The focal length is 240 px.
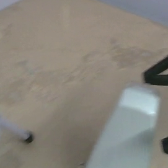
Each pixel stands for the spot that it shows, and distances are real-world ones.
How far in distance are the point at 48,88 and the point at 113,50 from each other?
8.08 inches

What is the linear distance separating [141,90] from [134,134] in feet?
0.152

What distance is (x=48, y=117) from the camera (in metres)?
0.463

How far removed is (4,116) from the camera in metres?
0.458

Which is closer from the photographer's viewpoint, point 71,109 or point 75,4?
point 71,109

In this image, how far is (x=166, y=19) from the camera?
2.513 feet

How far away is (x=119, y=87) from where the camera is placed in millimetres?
529

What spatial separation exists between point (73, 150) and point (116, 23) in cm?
42.0

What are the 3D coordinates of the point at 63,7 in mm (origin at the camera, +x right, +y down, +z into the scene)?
(-65, -241, 752)

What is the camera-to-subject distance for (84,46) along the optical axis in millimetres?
621

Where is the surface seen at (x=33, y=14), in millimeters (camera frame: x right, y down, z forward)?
(-151, -209, 712)

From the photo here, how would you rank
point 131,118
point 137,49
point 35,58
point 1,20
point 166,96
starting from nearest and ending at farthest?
1. point 131,118
2. point 166,96
3. point 35,58
4. point 137,49
5. point 1,20

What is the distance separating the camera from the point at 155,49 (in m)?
0.631

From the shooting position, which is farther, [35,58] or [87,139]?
[35,58]

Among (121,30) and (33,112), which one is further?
(121,30)

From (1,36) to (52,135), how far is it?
33.6cm

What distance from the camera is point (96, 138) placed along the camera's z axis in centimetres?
44.0

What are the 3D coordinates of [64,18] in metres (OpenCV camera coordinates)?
(-0.059, -0.195, 0.708)

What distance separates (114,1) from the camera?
2.744 feet

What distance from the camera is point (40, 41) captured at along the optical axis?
0.622m

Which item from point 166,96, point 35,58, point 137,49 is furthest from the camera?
point 137,49

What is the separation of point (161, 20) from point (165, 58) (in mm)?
564

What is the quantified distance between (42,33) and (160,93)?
339 millimetres
